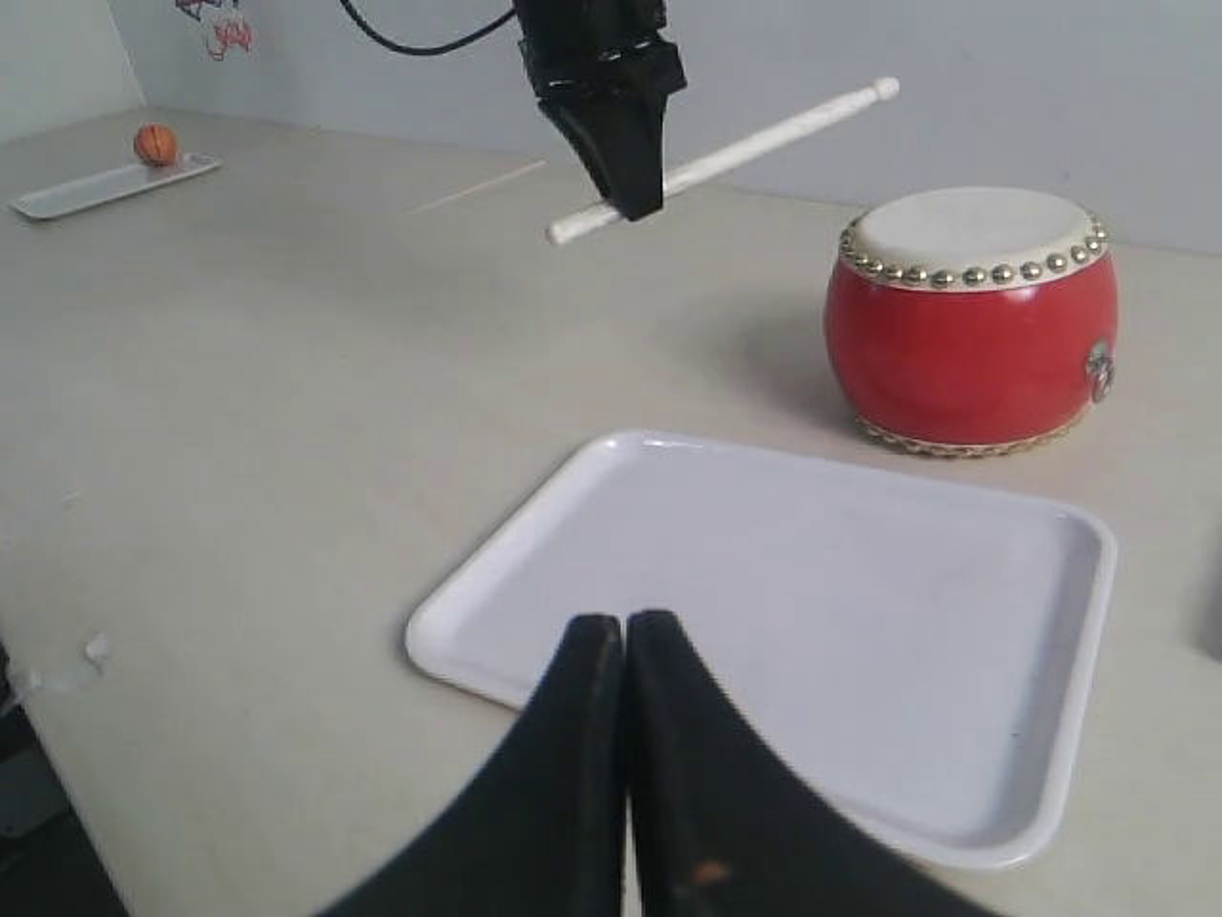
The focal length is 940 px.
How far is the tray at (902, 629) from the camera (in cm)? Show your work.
Actual span ≈ 26.5 cm
Opposite edges: (460, 568), (1084, 702)
Apparent span = √((1084 - 460)² + (702 - 568)²) = 638 px
Depth = focal length × actual span / apparent span = 940 × 26.5 / 638 = 39.0 cm
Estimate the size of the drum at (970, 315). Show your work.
Actual span ≈ 14.3 cm
Opposite edges: (970, 188), (970, 455)
Apparent span = 455 - 188 = 267 px
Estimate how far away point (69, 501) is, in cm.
56.7
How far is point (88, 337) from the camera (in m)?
0.797
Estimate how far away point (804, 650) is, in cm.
38.1
